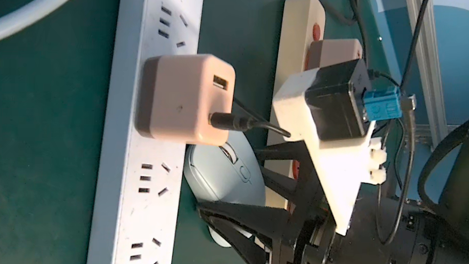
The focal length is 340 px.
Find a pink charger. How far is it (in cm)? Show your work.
Pixel: (184, 97)
Edges: (138, 92), (232, 103)
Span in pixels = √((232 - 138)² + (103 - 92)²) = 95 px
Physical span ≈ 5.1 cm
Distance from the camera = focal length × physical span / span in pixels = 340 × 5.1 / 95 = 18.3 cm
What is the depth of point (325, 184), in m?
0.185
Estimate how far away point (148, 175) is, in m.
0.196
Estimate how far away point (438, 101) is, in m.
0.700
